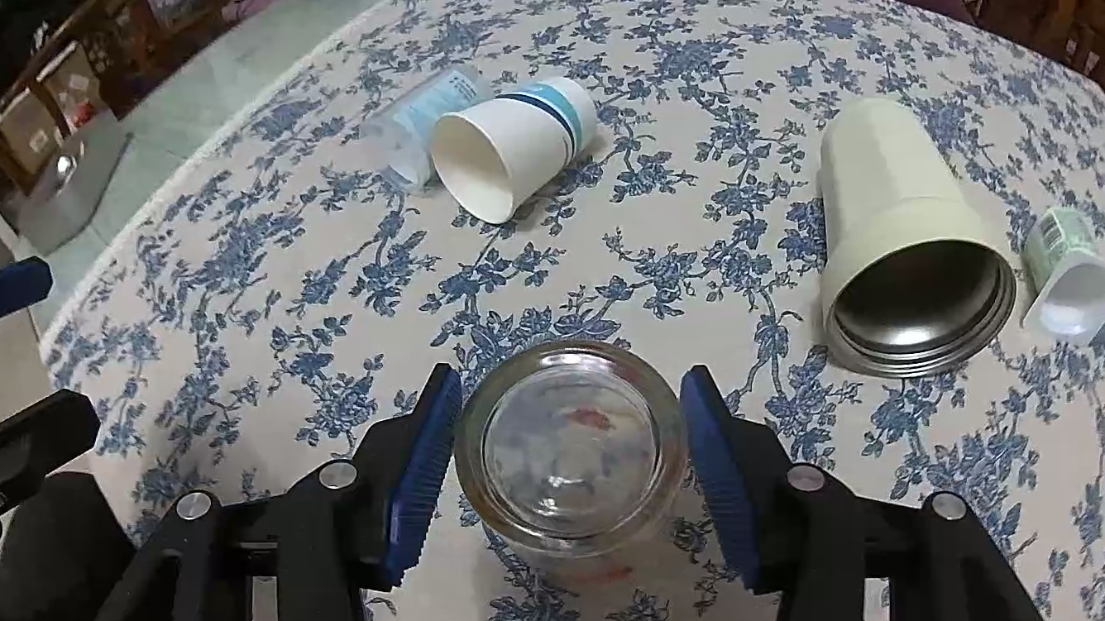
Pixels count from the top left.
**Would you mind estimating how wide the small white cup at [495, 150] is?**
2.3 inches

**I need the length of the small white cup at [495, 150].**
4.0 inches

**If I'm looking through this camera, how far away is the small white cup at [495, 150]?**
10.3 inches

